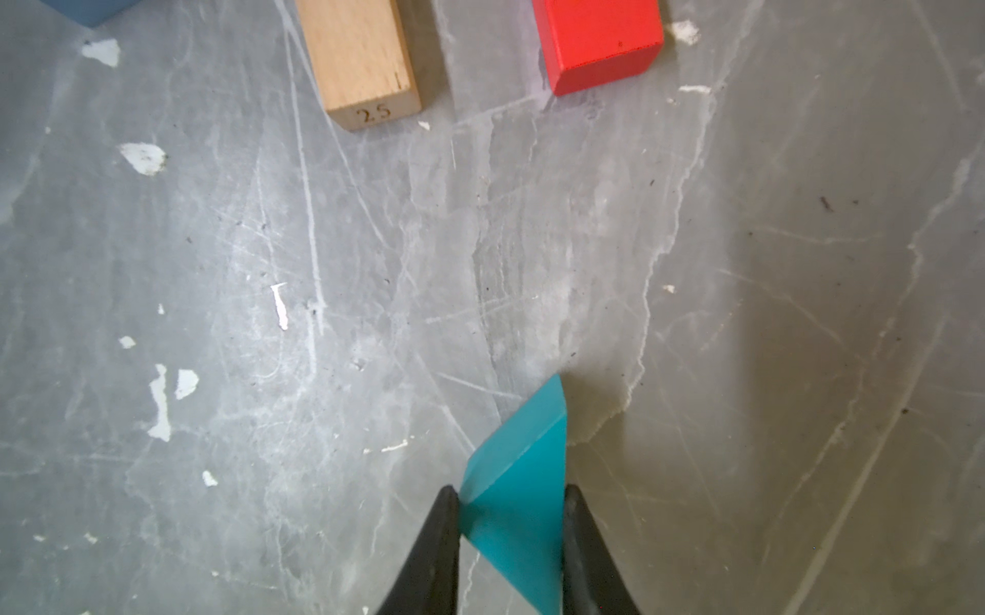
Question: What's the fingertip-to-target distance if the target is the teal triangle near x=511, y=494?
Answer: About 0.6 in straight-line.

